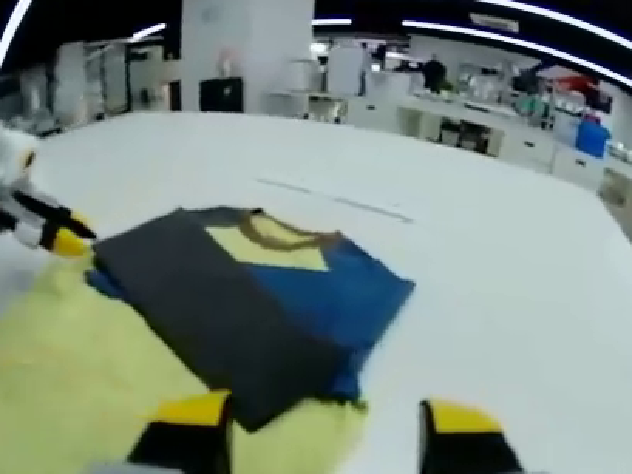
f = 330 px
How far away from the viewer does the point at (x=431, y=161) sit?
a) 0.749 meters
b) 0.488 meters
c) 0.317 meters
a
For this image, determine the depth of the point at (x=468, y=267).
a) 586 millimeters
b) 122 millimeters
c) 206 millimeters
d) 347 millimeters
d
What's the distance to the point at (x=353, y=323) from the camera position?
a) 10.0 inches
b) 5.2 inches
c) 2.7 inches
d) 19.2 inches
a
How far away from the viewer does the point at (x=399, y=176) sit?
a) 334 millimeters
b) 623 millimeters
b
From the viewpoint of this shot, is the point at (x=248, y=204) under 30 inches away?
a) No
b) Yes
b
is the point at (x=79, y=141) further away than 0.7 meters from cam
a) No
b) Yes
b
